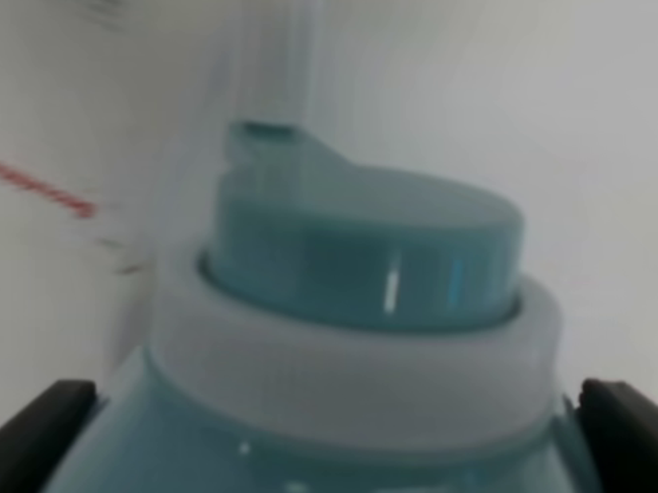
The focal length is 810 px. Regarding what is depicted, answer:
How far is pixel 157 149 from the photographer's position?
26.9 centimetres

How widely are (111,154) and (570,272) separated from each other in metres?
0.153

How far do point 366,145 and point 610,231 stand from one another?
80mm

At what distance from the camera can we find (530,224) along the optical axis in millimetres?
257

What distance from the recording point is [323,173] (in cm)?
28.0

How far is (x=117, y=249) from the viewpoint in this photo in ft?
0.911

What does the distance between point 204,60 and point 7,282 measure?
0.105 meters

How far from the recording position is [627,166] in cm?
24.9

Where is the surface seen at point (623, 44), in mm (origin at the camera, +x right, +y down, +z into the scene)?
(87, -60, 245)

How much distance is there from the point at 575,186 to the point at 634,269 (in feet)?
0.102

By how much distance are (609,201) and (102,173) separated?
0.163 meters

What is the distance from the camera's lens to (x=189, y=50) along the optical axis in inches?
10.24

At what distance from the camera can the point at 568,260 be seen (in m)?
0.256

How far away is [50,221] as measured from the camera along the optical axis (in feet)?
0.917

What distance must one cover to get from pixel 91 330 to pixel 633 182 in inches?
7.24

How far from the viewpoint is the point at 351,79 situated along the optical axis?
0.847ft

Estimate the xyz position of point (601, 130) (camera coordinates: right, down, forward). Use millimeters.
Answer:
(82, -35, 249)

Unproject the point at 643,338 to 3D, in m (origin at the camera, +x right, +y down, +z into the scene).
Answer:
(0.097, 0.028, 0.255)
